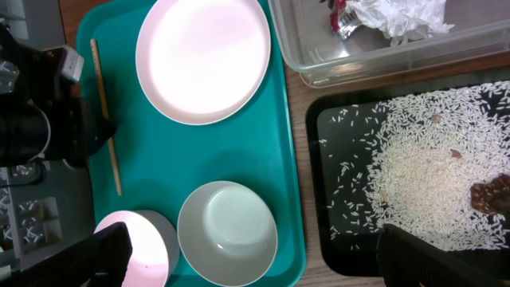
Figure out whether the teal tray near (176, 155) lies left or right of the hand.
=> Left.
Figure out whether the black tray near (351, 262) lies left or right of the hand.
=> Right.
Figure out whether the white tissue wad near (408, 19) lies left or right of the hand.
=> Right.
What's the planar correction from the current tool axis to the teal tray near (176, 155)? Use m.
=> 0.107 m left, 0.095 m down.
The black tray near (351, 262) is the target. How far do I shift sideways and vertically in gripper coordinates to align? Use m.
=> 0.114 m right, 0.178 m down.
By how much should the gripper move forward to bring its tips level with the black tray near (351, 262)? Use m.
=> 0.141 m.
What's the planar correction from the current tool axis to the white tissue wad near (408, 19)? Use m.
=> 0.134 m right, 0.076 m up.
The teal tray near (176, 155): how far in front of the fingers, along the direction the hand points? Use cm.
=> 24.7 cm.
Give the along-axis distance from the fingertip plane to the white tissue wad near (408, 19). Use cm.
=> 17.6 cm.
